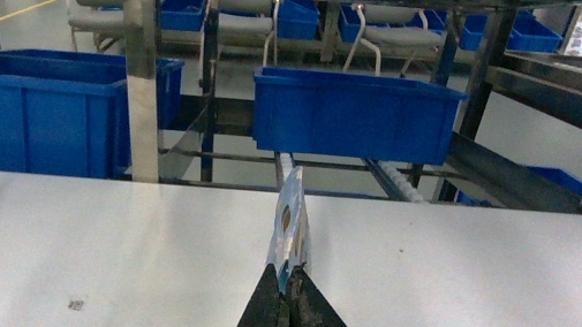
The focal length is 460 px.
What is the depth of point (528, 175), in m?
0.878
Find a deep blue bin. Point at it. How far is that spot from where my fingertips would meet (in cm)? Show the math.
Where the fingertips would meet: pixel (282, 277), depth ≈ 10.1 cm
Deep blue bin: pixel (310, 111), depth ≈ 104.1 cm
Forward = object depth − fingertip depth = 104.1 − 10.1 = 94.0 cm
Right of the fingertips ≈ 14.6 cm
Down from the fingertips ≈ -16.3 cm
Total distance = √(forward² + right² + down²) = √(94.0² + 14.6² + (-16.3)²) = 96.5 cm
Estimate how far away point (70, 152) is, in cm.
72.3
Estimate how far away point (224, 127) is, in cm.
137.4
